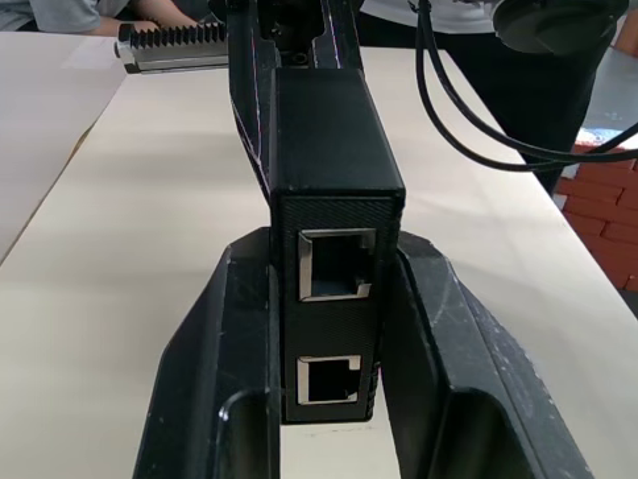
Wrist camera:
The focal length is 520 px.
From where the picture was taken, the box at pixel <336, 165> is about 7.7 centimeters away.
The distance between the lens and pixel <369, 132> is 8.4 centimeters.
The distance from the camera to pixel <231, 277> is 7.5 centimeters.
